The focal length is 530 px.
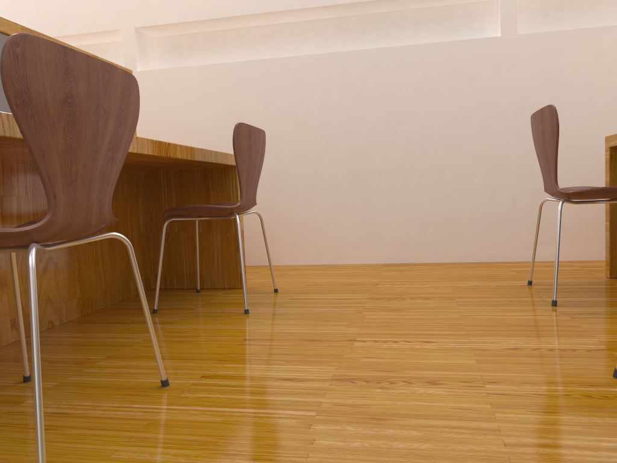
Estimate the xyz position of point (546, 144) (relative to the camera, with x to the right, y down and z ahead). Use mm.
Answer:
(852, -310, 1915)

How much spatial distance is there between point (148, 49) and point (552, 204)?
8.53 ft

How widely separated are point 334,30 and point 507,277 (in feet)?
5.88

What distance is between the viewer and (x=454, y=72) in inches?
114

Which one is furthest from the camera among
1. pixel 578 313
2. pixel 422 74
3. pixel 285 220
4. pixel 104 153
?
pixel 285 220

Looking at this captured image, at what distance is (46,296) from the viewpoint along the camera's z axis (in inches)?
71.2

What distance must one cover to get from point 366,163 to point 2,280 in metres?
1.97

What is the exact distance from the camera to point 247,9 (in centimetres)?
310

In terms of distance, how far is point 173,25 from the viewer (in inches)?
127

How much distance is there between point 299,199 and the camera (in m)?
3.13

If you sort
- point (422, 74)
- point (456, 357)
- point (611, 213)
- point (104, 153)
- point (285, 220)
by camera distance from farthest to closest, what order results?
point (285, 220) → point (422, 74) → point (611, 213) → point (456, 357) → point (104, 153)

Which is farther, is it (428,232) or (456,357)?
(428,232)

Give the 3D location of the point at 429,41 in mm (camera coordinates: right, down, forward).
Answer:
(709, -1111, 3122)

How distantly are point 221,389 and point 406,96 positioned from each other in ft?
7.28

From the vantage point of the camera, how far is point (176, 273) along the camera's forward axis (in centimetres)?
249

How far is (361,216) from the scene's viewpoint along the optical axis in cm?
306

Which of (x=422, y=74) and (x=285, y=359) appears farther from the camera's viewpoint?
(x=422, y=74)

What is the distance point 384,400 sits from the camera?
108 cm

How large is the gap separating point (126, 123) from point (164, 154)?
614mm

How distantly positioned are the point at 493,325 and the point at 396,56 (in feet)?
6.03

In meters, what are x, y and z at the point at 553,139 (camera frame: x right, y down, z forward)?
(0.84, -0.32, 1.84)

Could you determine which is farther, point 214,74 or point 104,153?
point 214,74

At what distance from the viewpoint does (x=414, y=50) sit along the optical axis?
9.62ft
